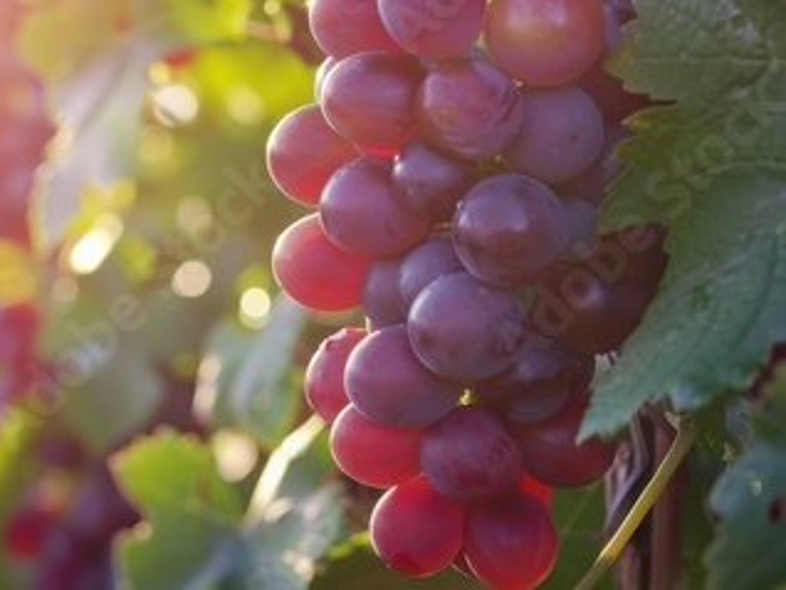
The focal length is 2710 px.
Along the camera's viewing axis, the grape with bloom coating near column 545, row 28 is 51.6 cm out.
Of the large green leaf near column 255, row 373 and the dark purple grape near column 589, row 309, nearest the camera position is the dark purple grape.
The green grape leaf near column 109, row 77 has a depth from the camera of 82.3 cm.
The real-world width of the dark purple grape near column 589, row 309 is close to 2.2 cm.
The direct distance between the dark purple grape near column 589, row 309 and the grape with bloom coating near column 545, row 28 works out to 5.5 cm.
